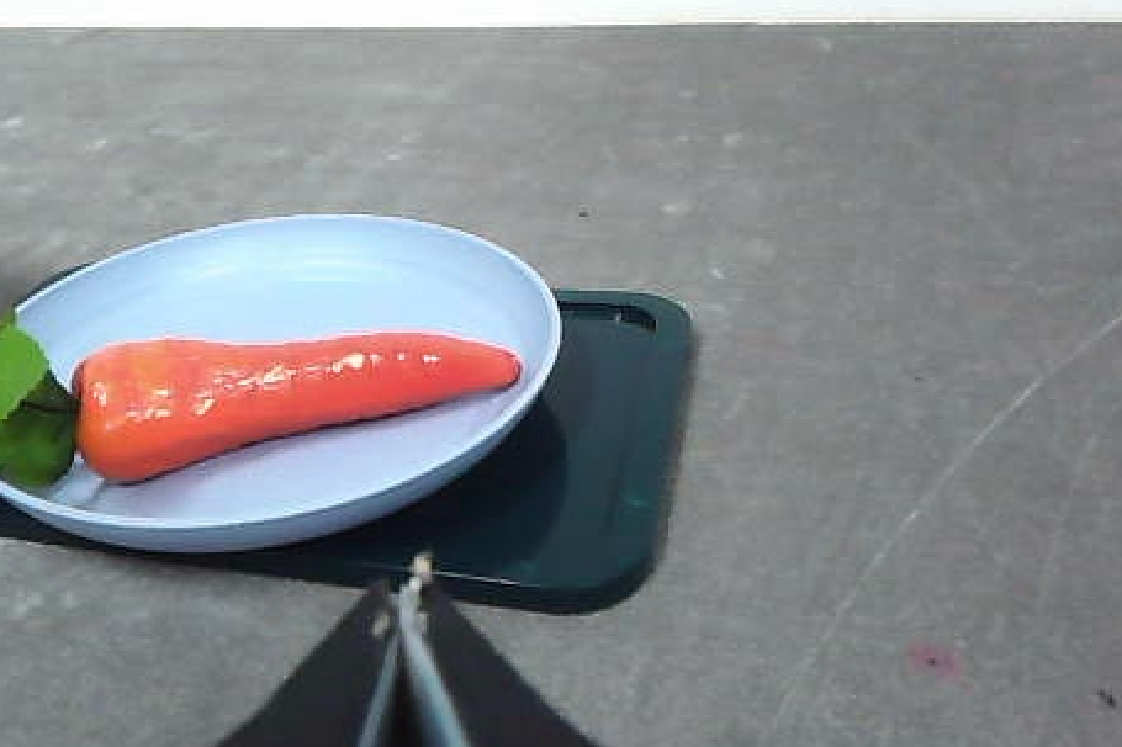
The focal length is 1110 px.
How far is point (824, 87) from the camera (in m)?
0.592
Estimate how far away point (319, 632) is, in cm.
29.9
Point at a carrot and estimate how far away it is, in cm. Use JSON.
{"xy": [166, 400], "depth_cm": 32.8}
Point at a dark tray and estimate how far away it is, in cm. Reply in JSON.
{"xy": [556, 523], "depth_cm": 31.8}
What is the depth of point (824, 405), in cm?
36.0
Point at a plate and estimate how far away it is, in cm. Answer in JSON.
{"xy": [309, 274], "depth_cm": 43.6}
